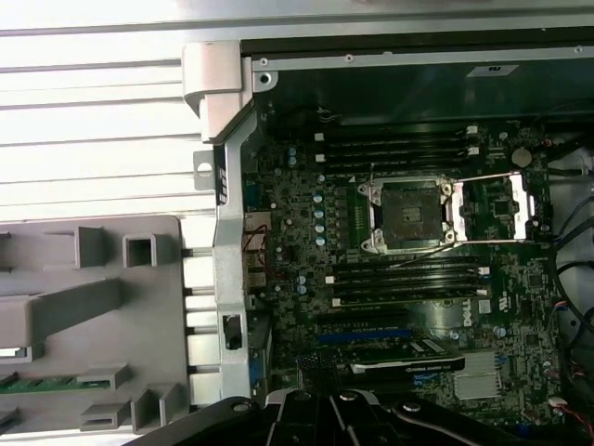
### I'd like the distance from the camera to the point at [97, 109]. Give it in centimetres. Roughly is fine. Leave out the unit.
38

### Please estimate how far the point at [71, 30] lies from the point at [21, 59]. Give it in centimetres. Roughly is fine. Leave out the unit.
6

### what is distance of the point at [469, 282] to the camera
Give it in centimetres. Roughly is fine. Leave out the unit.
36

### At what distance from the camera does the point at [71, 30] appear? Give it in centimetres. Roughly is fine. Leave out the unit.
38

### What depth does the camera see the point at [196, 155] at? Give it in centimetres. Roughly is fine. Leave out the unit.
23

### The point at [21, 59] vs the point at [410, 89]: how much deeper into the scene is the first? Give it in centimetres. Roughly is fine. Leave out the unit.
11

### Tell me the distance from the viewpoint to the point at [445, 375]. Give it in centimetres. Roughly is fine. Leave out the unit.
36

